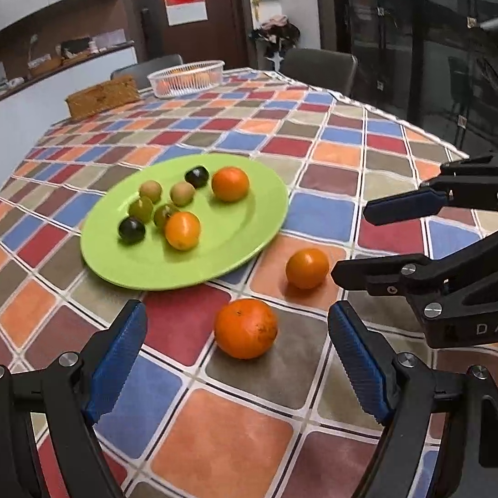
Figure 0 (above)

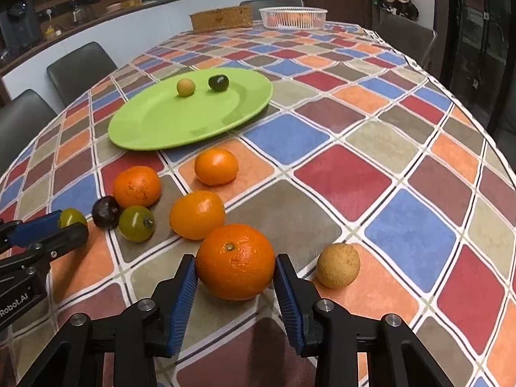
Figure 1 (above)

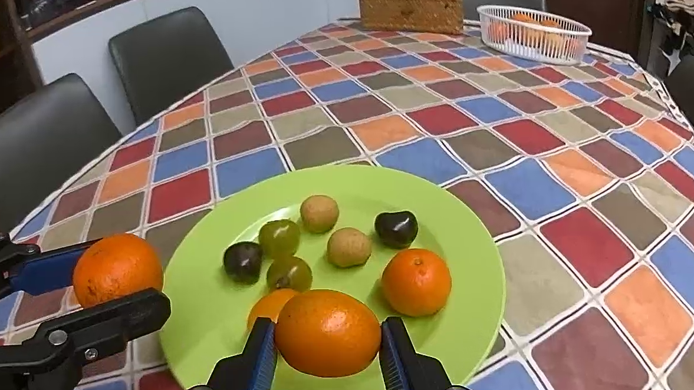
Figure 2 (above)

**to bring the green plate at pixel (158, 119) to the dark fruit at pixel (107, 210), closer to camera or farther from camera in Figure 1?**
closer

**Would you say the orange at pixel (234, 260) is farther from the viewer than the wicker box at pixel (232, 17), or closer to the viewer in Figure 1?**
closer

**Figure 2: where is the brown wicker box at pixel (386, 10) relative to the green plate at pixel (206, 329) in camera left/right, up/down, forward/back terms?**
right by 21.4 centimetres, up by 58.8 centimetres, forward by 55.2 centimetres

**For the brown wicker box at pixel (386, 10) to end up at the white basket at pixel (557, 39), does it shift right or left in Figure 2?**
right

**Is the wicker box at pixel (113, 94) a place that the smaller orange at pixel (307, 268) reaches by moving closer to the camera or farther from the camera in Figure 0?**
farther

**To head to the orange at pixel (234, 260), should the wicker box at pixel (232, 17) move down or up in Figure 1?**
down

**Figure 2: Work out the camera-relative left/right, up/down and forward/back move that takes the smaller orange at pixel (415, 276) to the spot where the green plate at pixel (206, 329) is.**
left by 12.1 centimetres, down by 3.5 centimetres, forward by 1.5 centimetres

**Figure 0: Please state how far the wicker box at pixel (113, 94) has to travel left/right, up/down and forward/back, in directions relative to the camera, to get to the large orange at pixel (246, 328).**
right by 42.8 centimetres, down by 51.8 centimetres, back by 64.6 centimetres

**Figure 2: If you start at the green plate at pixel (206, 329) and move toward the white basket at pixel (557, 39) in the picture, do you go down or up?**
up

